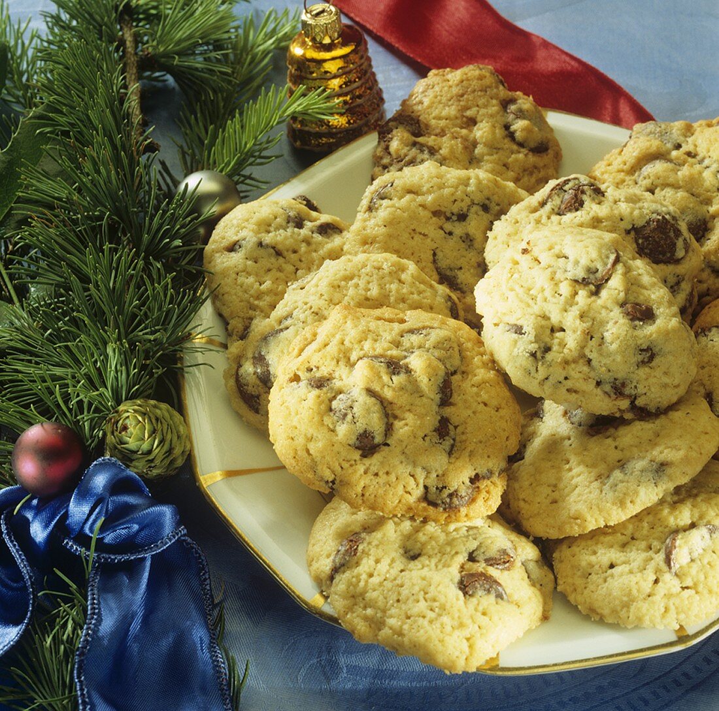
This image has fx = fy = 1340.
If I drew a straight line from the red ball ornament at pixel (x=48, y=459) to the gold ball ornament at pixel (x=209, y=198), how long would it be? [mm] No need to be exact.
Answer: 116
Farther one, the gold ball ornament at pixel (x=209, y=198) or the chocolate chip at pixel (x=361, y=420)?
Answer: gold ball ornament
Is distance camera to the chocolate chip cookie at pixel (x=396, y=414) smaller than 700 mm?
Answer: Yes.
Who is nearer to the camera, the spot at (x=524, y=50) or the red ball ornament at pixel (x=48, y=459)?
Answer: red ball ornament at pixel (x=48, y=459)
